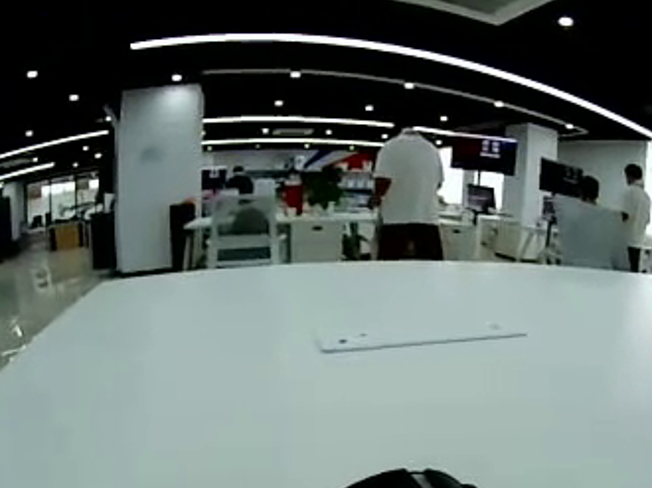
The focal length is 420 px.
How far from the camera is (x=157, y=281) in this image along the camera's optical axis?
884 millimetres

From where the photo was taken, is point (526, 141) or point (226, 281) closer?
point (226, 281)

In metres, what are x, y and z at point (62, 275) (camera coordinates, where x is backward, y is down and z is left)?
(-4.574, 0.145, 3.350)

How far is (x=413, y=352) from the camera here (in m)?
0.463

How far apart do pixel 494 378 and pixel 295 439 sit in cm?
22.5

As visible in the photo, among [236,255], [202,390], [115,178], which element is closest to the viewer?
[202,390]

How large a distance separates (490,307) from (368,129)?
556.6 centimetres

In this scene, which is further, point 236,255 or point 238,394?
point 236,255

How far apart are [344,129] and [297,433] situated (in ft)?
19.378

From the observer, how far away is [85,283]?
4.351 metres

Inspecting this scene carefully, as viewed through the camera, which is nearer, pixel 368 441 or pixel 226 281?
pixel 368 441

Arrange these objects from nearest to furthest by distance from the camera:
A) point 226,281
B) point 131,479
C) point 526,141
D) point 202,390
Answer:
1. point 131,479
2. point 202,390
3. point 226,281
4. point 526,141

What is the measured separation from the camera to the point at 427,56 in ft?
12.598

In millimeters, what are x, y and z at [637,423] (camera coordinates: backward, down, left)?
(-282, 152, -286)

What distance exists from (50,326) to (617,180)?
6688 mm

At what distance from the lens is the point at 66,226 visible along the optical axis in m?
5.334

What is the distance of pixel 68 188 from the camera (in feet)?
18.052

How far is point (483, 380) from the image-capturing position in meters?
0.389

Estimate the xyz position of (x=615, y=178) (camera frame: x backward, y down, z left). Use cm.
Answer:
(-521.3, -126.6, -419.1)

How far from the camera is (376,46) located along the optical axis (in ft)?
11.981

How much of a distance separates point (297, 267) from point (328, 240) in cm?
243.5

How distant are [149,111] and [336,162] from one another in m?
2.678

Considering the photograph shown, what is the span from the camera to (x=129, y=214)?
505.2cm
